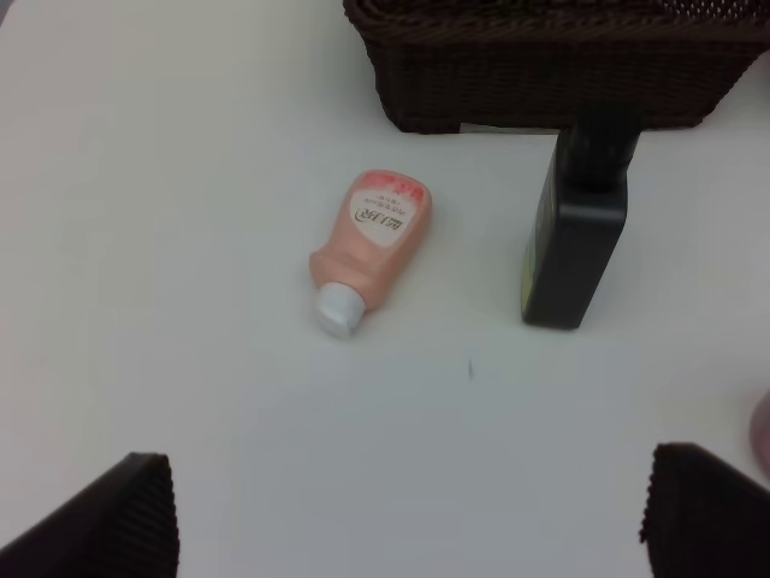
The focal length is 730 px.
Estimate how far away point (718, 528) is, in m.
0.099
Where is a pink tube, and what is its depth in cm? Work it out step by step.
Location: (372, 247)
Endpoints: (331, 232), (401, 273)
Size in pixels = √((401 − 331)² + (273 − 232)²) = 81 px
Physical size ≈ 4.9 cm
Depth = focal length × physical size / size in pixels = 730 × 4.9 / 81 = 44.2 cm
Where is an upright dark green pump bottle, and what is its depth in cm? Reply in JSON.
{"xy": [575, 242], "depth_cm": 36.0}
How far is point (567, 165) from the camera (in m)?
0.352
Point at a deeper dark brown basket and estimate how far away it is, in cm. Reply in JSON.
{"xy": [552, 83], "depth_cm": 48.7}
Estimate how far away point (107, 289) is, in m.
0.439
